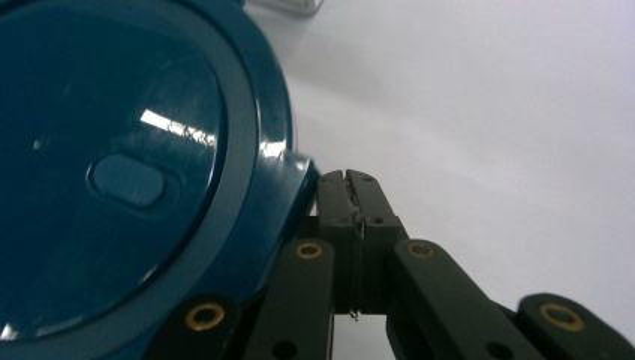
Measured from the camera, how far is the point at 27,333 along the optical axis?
0.083 metres

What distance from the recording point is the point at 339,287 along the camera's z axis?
7.8 cm

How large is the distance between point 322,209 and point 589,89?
175 mm

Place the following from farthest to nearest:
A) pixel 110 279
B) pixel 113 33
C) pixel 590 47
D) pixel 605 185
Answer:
pixel 590 47
pixel 605 185
pixel 113 33
pixel 110 279

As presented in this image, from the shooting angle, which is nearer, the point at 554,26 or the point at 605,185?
the point at 605,185

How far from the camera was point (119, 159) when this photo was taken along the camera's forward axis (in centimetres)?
9.4

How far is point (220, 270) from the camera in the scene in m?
0.085

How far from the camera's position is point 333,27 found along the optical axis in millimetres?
190

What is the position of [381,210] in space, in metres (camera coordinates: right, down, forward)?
(0.017, 0.008, 0.085)

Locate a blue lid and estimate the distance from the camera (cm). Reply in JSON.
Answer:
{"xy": [113, 171], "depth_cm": 9.3}

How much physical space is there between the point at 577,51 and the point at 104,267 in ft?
0.783

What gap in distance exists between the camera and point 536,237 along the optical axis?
15.1cm

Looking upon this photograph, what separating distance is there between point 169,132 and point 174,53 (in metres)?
0.028

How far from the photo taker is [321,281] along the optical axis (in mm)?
61

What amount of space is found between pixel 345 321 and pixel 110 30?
14.5cm

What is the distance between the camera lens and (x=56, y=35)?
107 millimetres

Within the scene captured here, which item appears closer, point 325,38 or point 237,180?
point 237,180

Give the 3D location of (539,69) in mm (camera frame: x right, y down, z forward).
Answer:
(121, -60, 175)
